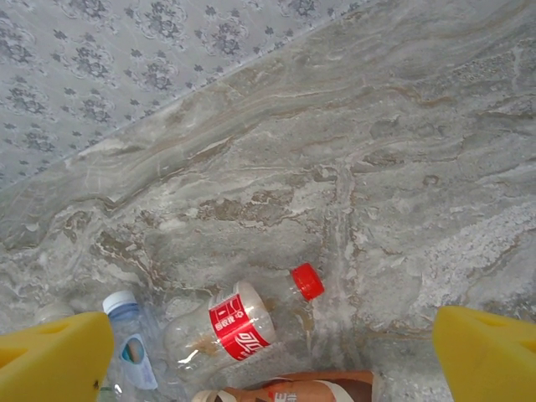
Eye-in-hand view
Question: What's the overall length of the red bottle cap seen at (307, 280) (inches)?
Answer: 1.1 inches

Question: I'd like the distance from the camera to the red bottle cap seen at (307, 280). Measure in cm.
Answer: 27.4 centimetres

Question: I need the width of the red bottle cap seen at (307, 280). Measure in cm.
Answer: 1.9 centimetres

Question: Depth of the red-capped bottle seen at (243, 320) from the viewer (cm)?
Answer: 26.3 centimetres

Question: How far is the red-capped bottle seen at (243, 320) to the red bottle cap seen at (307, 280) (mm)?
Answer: 62 millimetres

